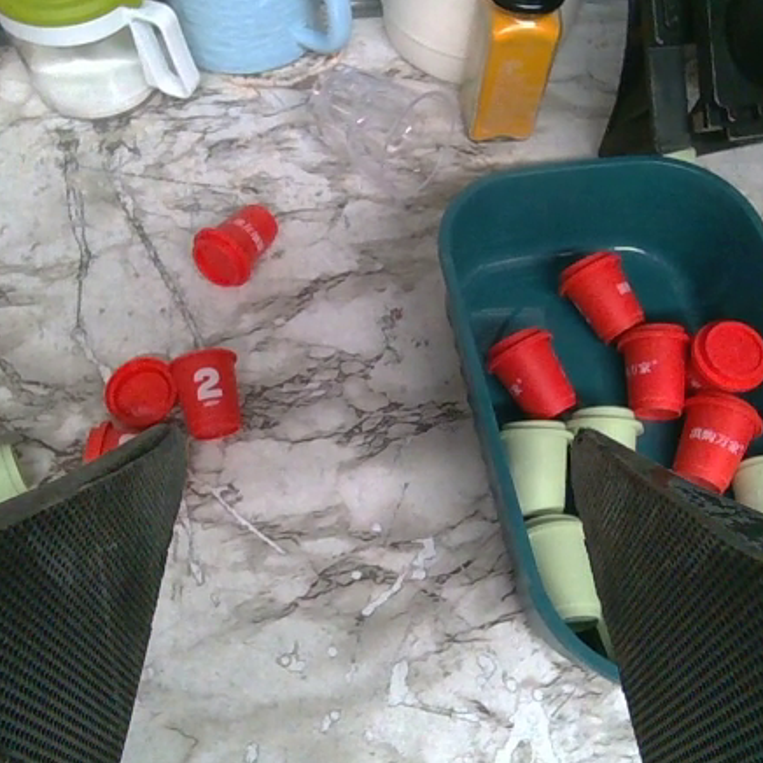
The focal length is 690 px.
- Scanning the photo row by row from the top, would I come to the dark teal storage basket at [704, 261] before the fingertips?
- Yes
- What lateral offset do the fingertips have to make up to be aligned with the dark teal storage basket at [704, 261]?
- 0.183 metres right
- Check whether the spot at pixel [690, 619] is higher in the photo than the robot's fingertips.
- No
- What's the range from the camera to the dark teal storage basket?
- Approximately 0.374 metres
